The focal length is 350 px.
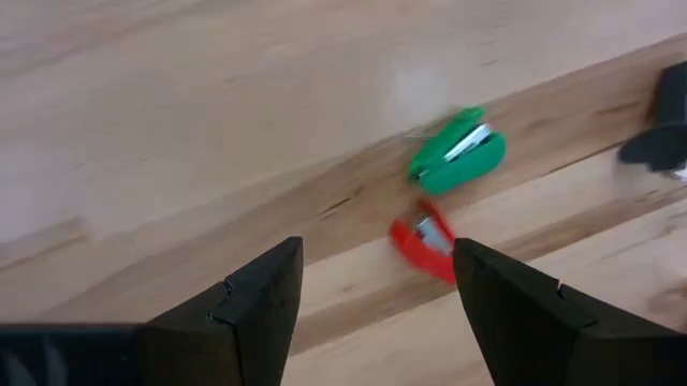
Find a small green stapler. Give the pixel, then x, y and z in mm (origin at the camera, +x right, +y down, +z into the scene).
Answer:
[457, 162], at (45, -14, 141)

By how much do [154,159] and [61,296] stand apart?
0.240 feet

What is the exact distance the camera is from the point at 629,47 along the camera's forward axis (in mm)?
157

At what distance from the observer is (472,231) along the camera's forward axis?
0.171 metres

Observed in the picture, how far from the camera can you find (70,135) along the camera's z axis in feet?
0.420

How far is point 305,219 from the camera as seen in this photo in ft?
0.505

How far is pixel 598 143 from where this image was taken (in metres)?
0.169

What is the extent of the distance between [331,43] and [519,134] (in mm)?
95

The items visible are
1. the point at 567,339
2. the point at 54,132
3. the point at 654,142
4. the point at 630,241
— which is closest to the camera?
the point at 567,339

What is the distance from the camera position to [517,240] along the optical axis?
17.8 cm

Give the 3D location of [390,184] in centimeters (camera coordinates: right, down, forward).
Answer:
(2.0, -0.5, 15.6)

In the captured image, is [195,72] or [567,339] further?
[195,72]

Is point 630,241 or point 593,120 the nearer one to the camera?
point 593,120

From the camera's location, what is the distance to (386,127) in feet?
0.486

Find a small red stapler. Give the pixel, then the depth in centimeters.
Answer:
[423, 241], 15.3 centimeters

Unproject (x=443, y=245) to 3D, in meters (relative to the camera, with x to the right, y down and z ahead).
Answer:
(0.044, 0.022, 0.155)

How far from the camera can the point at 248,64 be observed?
0.132 metres

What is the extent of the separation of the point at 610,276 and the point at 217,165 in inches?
8.61

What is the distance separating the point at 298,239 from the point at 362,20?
89mm
